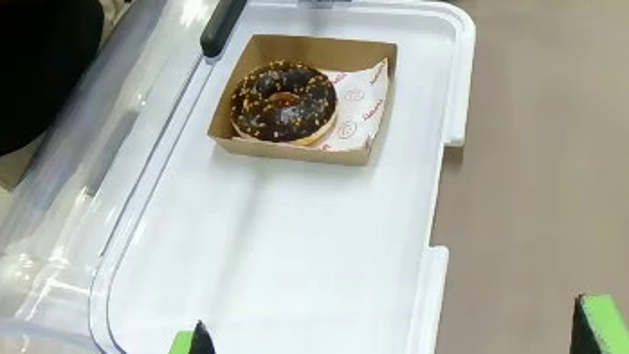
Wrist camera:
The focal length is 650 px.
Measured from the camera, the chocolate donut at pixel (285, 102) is 56.0 cm away.
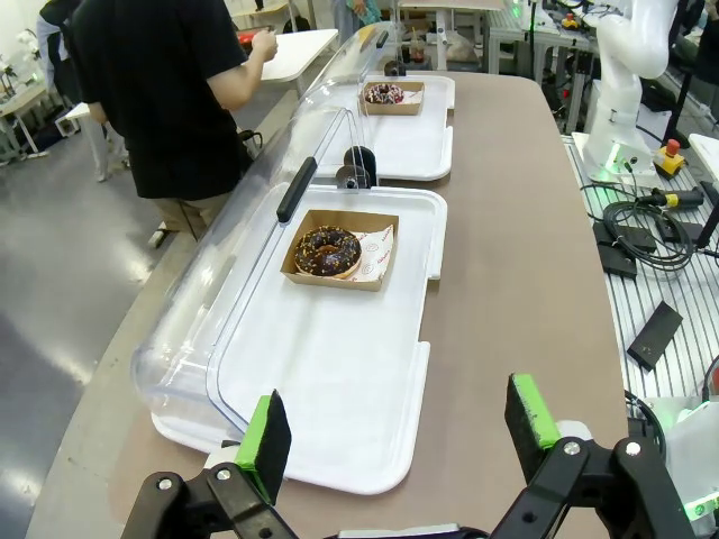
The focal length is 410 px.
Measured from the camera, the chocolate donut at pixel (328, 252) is 56.1 cm away.
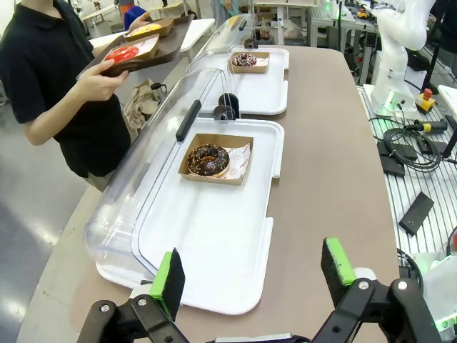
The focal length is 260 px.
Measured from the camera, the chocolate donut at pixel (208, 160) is 56.0 cm away.
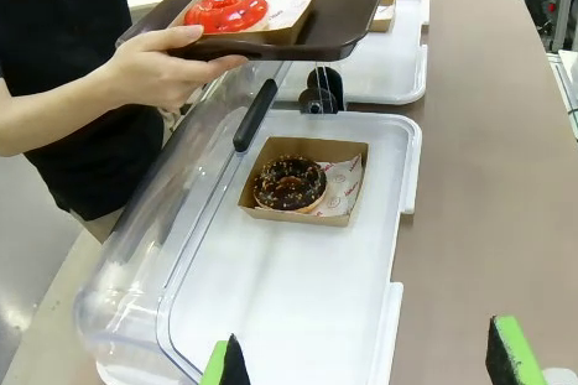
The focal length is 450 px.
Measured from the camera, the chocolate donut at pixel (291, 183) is 56.0 cm away.
